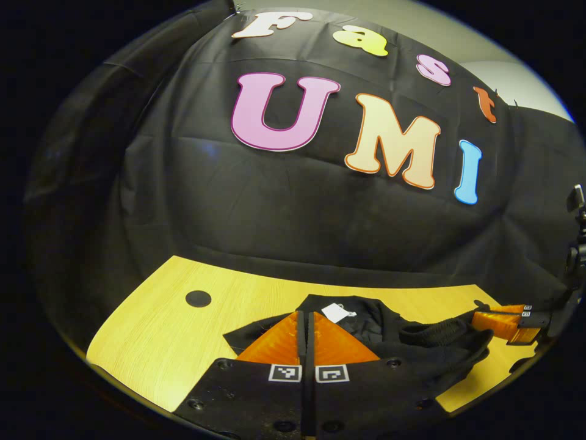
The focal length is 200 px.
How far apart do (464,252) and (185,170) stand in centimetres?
106.1

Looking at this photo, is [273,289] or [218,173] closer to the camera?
[273,289]

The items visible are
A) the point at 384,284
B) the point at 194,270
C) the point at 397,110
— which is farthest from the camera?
the point at 384,284

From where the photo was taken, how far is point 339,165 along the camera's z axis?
48.1 cm

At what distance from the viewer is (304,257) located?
0.533 meters

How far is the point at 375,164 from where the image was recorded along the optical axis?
48.0cm

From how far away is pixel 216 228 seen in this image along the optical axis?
1.676 ft

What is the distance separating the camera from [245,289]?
0.357 meters

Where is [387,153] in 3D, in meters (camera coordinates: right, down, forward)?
(0.267, -0.217, 0.475)

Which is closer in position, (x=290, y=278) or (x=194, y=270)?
(x=194, y=270)

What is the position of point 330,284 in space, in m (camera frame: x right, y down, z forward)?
(0.112, 0.224, 0.554)

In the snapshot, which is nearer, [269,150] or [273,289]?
[273,289]

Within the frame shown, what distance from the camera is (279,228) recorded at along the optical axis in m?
0.513

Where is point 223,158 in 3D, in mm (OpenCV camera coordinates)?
(-190, -186, 472)

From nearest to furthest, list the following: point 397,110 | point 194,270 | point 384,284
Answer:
point 194,270
point 397,110
point 384,284

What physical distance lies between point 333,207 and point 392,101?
44.7 cm

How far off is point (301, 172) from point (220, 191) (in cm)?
22.2

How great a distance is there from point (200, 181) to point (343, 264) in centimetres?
49.0

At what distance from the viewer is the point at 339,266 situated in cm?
54.4

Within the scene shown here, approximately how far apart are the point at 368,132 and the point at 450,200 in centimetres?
39.2

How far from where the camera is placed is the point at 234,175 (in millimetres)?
482

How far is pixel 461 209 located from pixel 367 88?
0.585 meters

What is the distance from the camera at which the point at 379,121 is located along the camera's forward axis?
456 millimetres
